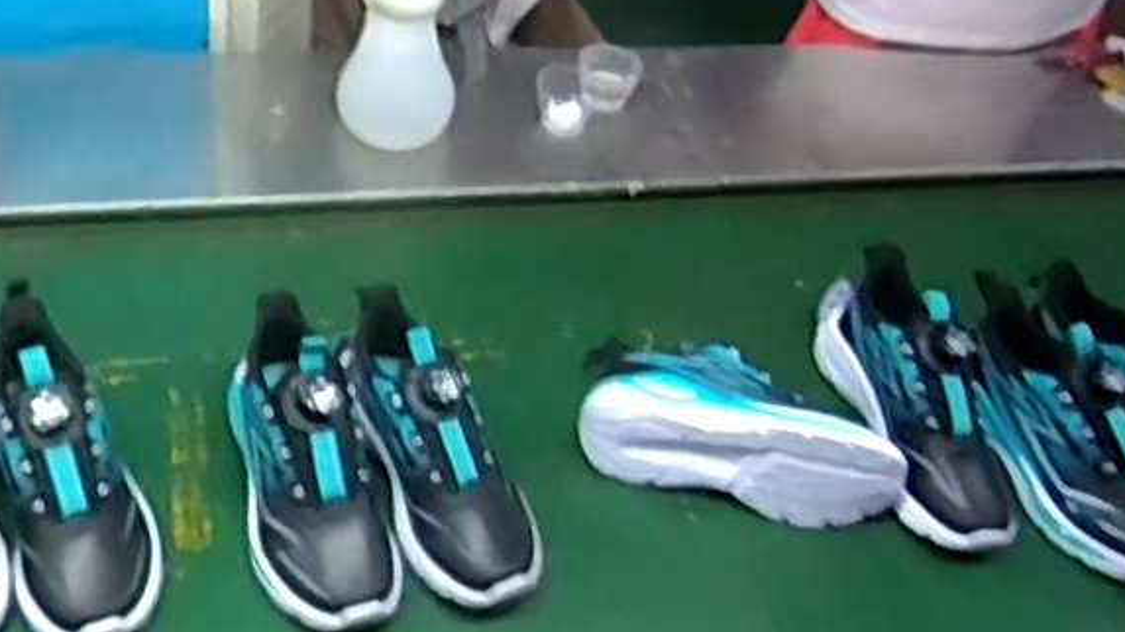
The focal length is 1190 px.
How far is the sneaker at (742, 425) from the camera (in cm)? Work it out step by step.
Opposite edges: (584, 394), (907, 476)
Actual span across the view ≈ 25.2 cm
Apparent span = √((907 - 584)² + (476 - 394)²) = 333 px
Distance from the camera = focal length × actual span / apparent span = 1190 × 25.2 / 333 = 90.1 cm
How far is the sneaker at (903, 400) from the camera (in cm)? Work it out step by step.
Opposite edges: (864, 252), (1017, 537)
Actual span across the view ≈ 25.4 cm
Apparent span = √((1017 - 864)² + (537 - 252)²) = 323 px
Distance from the camera = focal length × actual span / apparent span = 1190 × 25.4 / 323 = 93.6 cm
